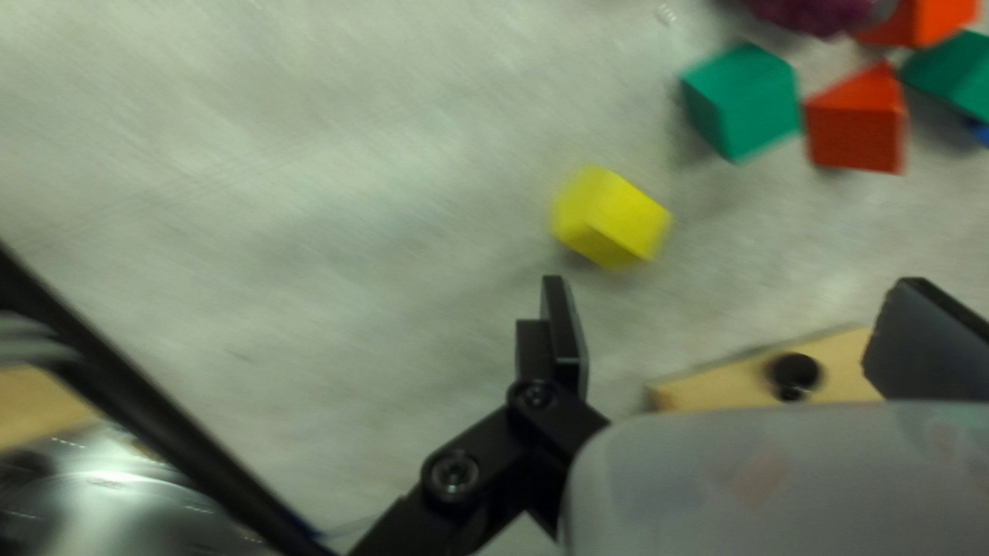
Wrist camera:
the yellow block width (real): 2 inches
